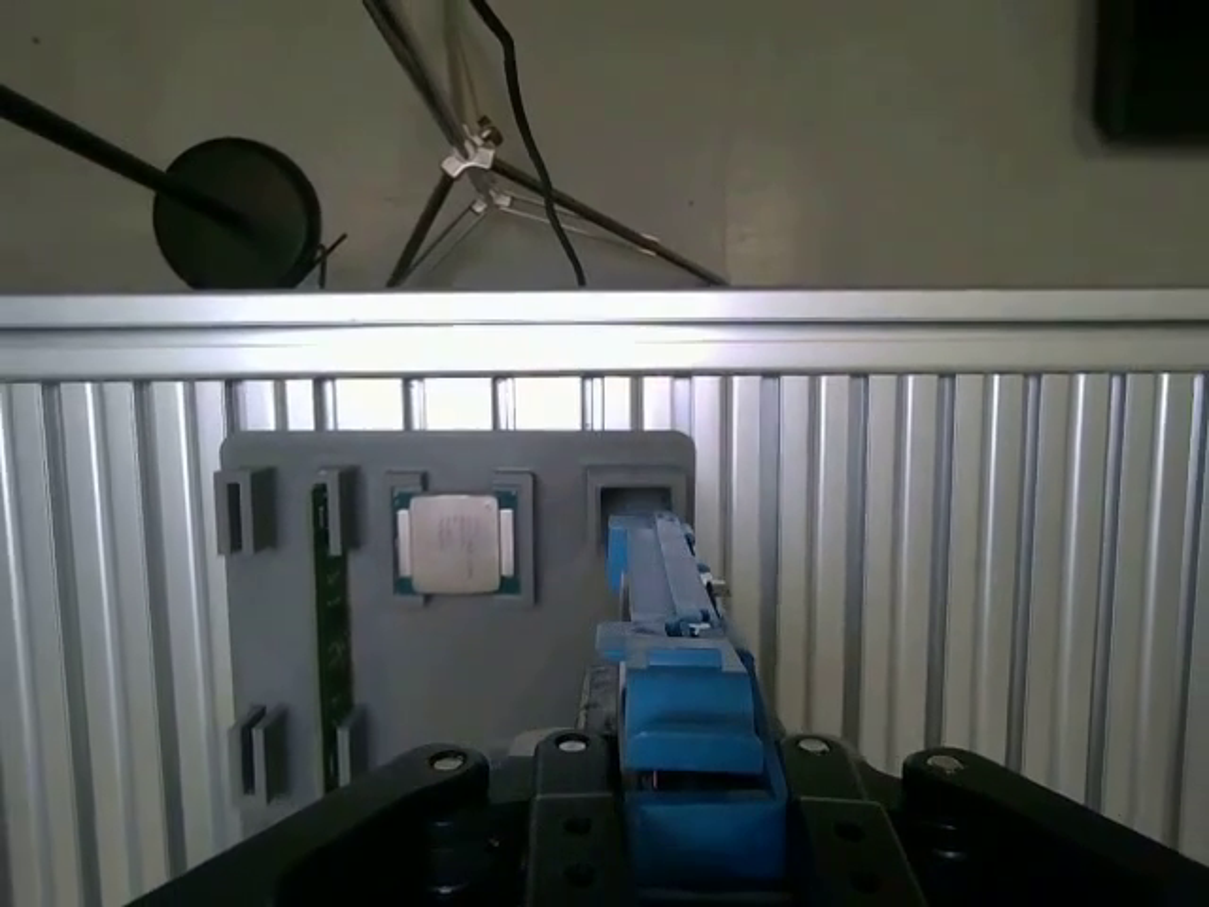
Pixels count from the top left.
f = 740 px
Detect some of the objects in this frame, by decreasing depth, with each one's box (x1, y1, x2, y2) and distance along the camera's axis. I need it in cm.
1. round black stand base: [153, 138, 321, 291], 107.6 cm
2. metal tripod stand: [363, 0, 725, 289], 75.2 cm
3. gray plastic board: [213, 431, 695, 831], 32.2 cm
4. green RAM module: [312, 484, 353, 792], 31.3 cm

